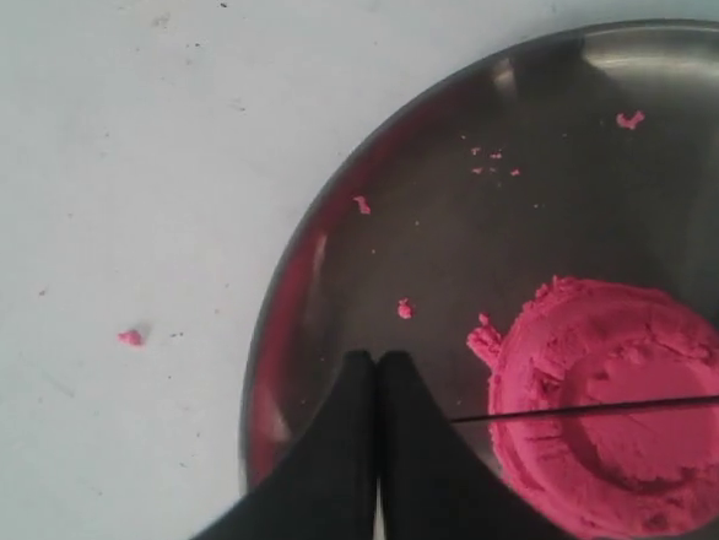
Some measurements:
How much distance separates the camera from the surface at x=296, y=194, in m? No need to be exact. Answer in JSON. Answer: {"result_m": 0.23}
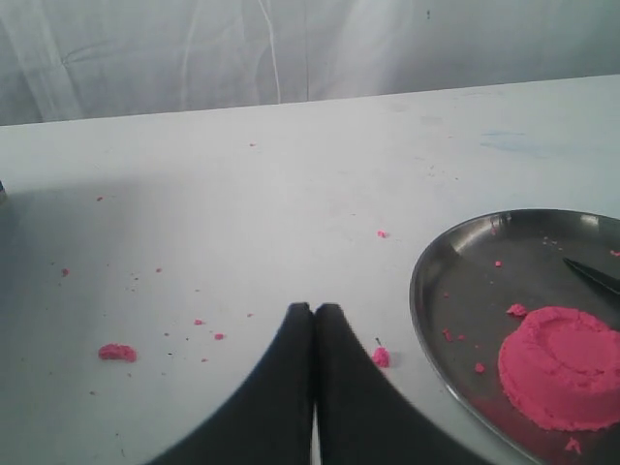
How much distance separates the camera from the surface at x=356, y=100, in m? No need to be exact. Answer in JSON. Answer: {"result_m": 0.74}
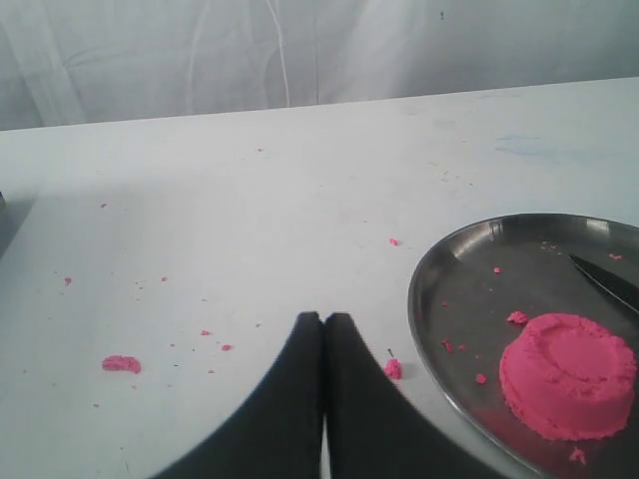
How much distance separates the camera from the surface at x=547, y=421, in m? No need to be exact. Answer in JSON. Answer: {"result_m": 0.22}
